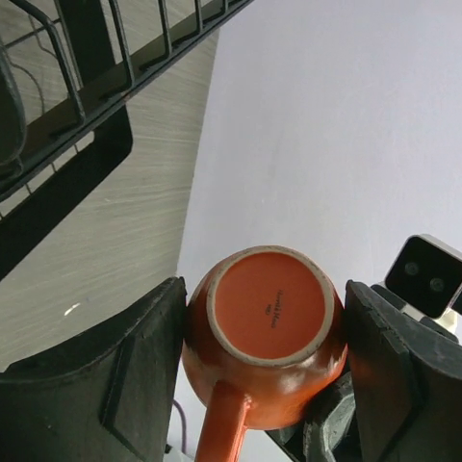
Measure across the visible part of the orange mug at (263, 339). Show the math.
True size ≈ 5.8 cm
Edges: (251, 247), (275, 428)
Size in pixels = √((275 - 251)² + (428 - 247)²) = 183 px
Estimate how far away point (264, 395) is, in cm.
11.7
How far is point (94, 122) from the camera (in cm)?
11.9
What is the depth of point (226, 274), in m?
0.126
